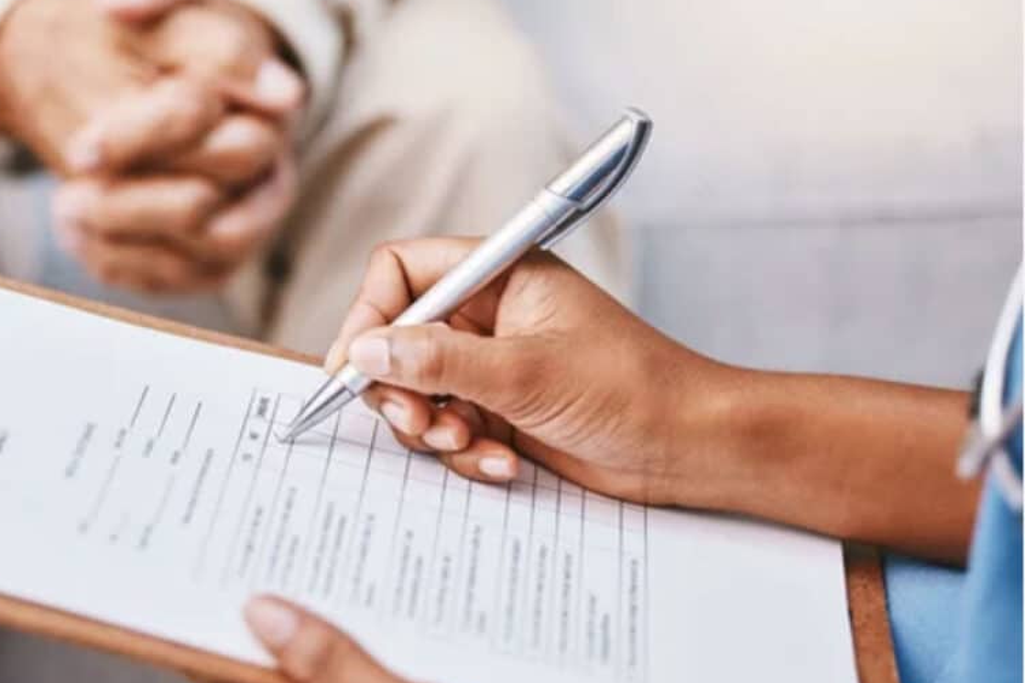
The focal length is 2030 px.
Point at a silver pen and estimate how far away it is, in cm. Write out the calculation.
Location: (505, 248)
Opposite edges: (278, 438), (650, 126)
Size in pixels = √((650 − 278)² + (438 − 126)²) = 486 px
Real size ≈ 12.4 cm
Distance = focal length × real size / size in pixels = 2030 × 12.4 / 486 = 51.8 cm
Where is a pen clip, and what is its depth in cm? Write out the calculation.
Location: (600, 172)
Opposite edges: (540, 244), (645, 115)
Size in pixels = √((645 − 540)² + (244 − 115)²) = 166 px
Real size ≈ 4.3 cm
Distance = focal length × real size / size in pixels = 2030 × 4.3 / 166 = 52.6 cm
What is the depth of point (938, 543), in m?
0.527
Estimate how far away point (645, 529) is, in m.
0.521
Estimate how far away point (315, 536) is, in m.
0.498
